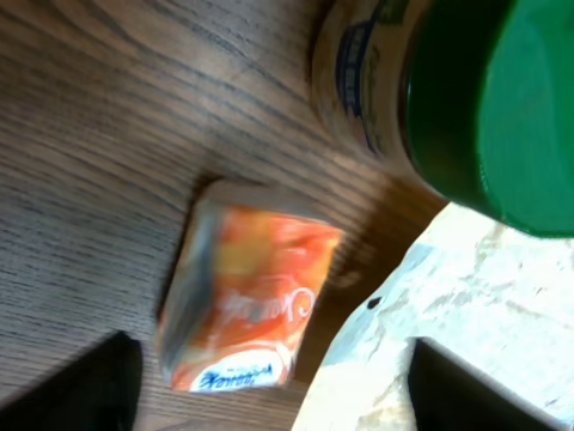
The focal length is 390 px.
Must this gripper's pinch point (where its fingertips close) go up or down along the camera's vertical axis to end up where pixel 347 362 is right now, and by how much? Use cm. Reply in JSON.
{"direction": "down", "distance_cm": 3.2}

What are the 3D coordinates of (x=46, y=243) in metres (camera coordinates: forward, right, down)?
(0.135, -0.087, 0.010)

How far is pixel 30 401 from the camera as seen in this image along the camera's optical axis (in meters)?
0.059

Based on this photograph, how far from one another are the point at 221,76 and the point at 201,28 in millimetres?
16

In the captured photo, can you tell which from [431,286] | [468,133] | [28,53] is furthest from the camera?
[431,286]

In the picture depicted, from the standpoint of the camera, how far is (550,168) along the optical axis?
78 mm

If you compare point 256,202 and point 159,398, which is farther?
point 159,398

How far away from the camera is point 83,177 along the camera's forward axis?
0.131 meters

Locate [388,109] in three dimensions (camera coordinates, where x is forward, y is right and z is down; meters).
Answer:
(0.094, 0.024, -0.025)

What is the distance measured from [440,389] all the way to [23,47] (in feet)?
0.464

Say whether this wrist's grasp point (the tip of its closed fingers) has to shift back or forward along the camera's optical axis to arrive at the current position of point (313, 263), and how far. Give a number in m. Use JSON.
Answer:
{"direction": "forward", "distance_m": 0.032}

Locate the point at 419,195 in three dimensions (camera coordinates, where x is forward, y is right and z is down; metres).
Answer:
(0.175, 0.058, -0.009)

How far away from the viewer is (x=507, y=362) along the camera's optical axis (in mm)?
211

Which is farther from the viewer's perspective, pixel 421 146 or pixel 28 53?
pixel 28 53

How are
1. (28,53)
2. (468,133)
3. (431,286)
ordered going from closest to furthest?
(468,133) → (28,53) → (431,286)

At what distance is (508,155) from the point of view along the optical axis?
7.5 cm

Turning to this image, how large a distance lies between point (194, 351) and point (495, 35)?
111 mm

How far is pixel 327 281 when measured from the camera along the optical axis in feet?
0.585

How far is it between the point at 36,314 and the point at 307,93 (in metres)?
0.133

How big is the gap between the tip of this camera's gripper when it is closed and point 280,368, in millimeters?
39

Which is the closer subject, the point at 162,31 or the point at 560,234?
the point at 560,234

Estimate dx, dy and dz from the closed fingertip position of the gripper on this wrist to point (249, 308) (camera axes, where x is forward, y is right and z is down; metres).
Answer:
(0.025, -0.007, -0.005)

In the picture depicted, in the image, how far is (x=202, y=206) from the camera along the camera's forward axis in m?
0.135

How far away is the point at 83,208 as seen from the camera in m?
0.135

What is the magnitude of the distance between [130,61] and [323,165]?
7.9cm

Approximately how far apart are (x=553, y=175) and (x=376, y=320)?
0.107 m

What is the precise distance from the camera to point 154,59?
12.4 centimetres
